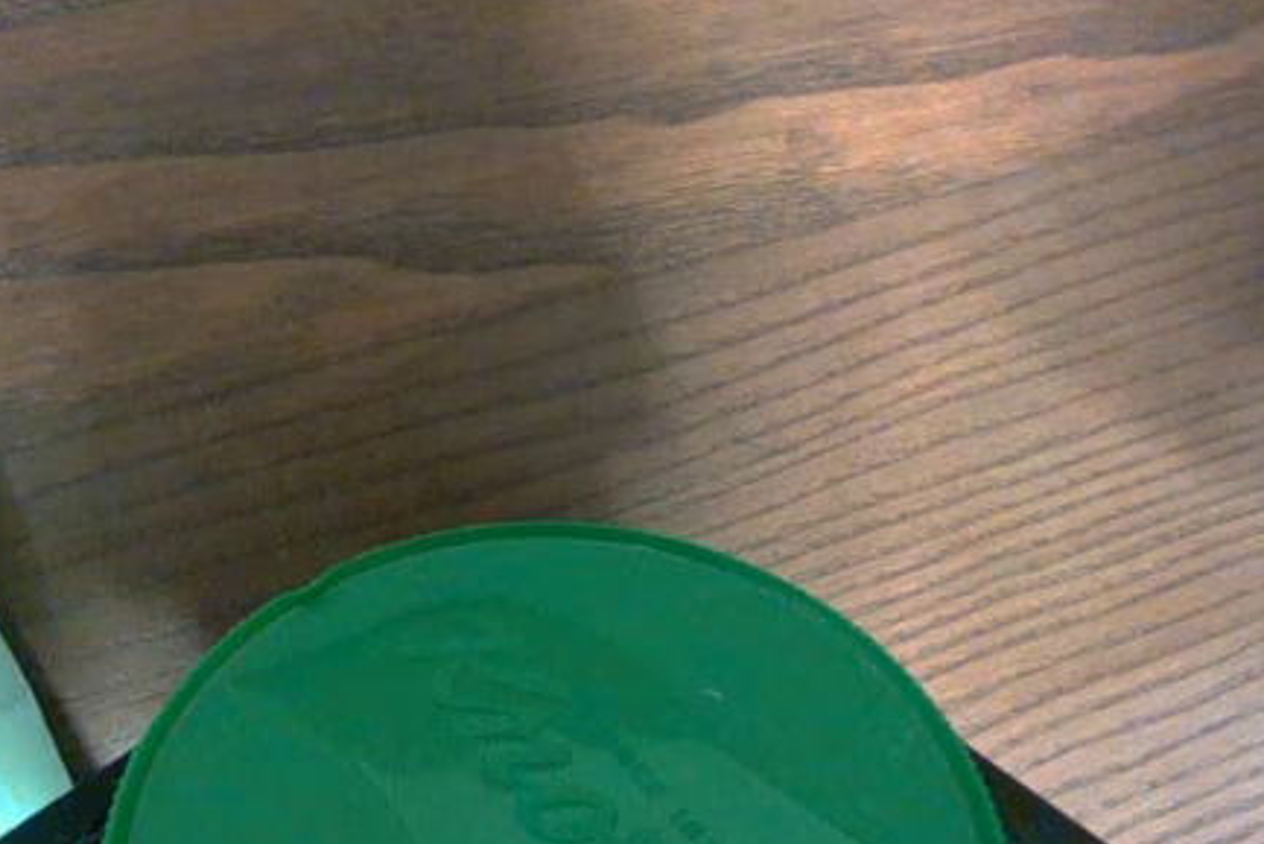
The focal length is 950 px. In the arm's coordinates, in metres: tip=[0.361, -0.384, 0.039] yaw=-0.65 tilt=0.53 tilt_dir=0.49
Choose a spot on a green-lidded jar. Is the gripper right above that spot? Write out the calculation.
Green-lidded jar: at (556, 754)
Spot straight below the gripper: (522, 784)
Error right in the picture ~ -0.003 m
Error up in the picture ~ 0.011 m
Picture right, in the arm's axes = (cos(yaw), sin(yaw)) = (cos(-0.65), sin(-0.65)) = (0.796, -0.605)
Picture up, in the arm's axes = (-sin(yaw), cos(yaw)) = (0.605, 0.796)
Move = error right * picture right + error up * picture up = -0.003 * (0.796, -0.605) + 0.011 * (0.605, 0.796) = (0.004, 0.011) m
New position = tip + move = (0.361, -0.384) + (0.004, 0.011) = (0.365, -0.373) m
Length of the move = sqrt(0.004**2 + 0.011**2) = 0.012 m
Lined up (within 0.02 m)? 0.012 < 0.02, so yes
